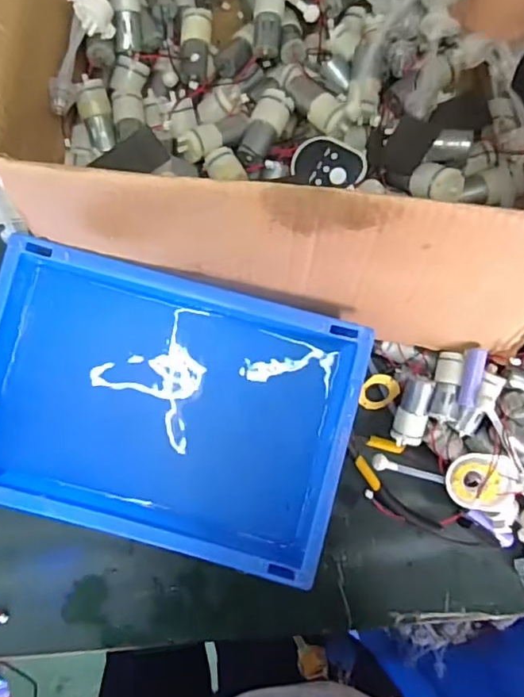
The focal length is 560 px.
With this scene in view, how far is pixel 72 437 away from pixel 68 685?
1.121 meters

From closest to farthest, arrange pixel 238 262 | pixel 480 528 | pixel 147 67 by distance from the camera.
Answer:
pixel 238 262
pixel 147 67
pixel 480 528

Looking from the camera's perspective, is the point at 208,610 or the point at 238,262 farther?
the point at 208,610

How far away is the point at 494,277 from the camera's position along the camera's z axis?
413 mm

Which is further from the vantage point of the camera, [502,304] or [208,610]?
[208,610]

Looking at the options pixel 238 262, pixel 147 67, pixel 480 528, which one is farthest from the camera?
pixel 480 528

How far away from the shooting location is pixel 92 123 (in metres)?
0.460

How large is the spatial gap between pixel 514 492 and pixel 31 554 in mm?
446

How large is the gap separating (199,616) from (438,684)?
3.016 ft

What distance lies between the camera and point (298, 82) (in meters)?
0.472

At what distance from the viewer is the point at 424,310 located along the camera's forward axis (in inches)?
18.19

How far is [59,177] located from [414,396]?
1.151 feet

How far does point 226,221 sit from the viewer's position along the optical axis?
388 mm

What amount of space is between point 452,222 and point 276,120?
187 mm

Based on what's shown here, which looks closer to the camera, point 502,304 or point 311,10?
point 502,304

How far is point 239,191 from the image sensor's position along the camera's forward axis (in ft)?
1.188

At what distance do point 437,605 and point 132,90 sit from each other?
1.812ft

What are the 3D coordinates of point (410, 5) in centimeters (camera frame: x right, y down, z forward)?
(12.1, -28.7, 46.8)

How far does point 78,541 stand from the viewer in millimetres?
521

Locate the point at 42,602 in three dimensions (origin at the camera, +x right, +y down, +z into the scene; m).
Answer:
(-0.208, 0.237, 0.513)

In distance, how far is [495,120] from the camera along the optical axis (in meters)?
0.481

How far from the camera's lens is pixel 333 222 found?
0.376 m

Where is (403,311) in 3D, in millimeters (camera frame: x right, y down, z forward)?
(113, -32, 466)
